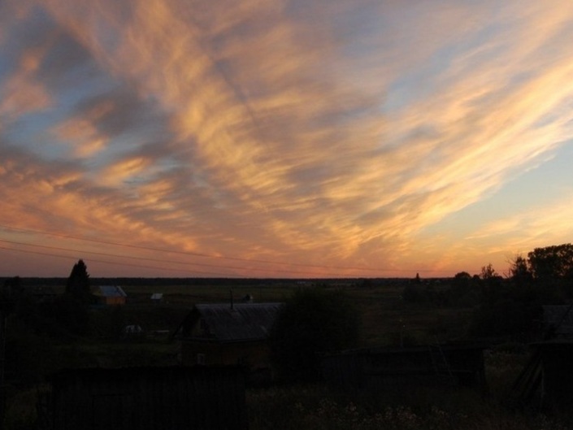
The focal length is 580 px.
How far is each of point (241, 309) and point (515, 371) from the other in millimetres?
20568

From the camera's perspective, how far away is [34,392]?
115 ft

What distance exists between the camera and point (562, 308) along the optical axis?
56662 mm

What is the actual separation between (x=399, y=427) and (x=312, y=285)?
22.9m

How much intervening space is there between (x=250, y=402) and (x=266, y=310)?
20680 mm

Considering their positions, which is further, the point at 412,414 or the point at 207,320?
the point at 207,320

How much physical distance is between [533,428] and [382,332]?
57.3 metres

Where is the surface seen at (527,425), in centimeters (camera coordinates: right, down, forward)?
(704, 616, 1730)

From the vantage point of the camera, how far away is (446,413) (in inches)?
776

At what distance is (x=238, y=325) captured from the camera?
143ft

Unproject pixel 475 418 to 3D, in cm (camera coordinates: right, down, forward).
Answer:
(608, 652, 1892)

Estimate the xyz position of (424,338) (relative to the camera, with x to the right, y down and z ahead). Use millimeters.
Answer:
(14096, 12603, 59985)

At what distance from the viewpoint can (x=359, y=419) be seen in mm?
20521

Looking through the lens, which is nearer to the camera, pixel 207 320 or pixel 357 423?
pixel 357 423

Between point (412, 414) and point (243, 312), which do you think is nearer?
point (412, 414)

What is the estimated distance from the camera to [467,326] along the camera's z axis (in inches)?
2845

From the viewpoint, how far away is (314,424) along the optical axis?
62.9 feet

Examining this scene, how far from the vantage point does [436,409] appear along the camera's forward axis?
798 inches

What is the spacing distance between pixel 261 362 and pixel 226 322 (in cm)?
395

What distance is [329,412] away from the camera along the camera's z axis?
2147cm

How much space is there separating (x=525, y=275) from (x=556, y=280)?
12.4 ft
